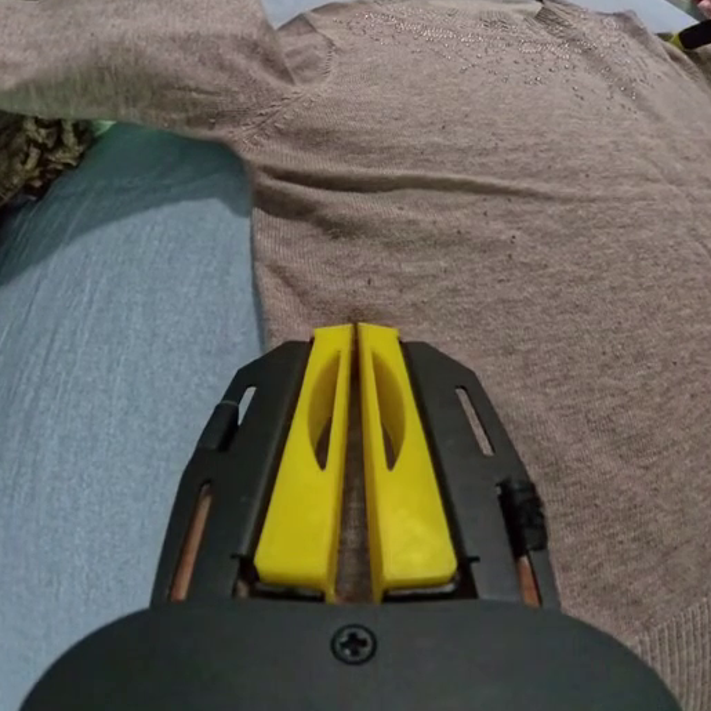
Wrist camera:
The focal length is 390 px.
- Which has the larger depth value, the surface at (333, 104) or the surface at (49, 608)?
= surface at (333, 104)
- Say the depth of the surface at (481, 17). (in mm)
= 284
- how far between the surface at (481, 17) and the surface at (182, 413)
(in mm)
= 430
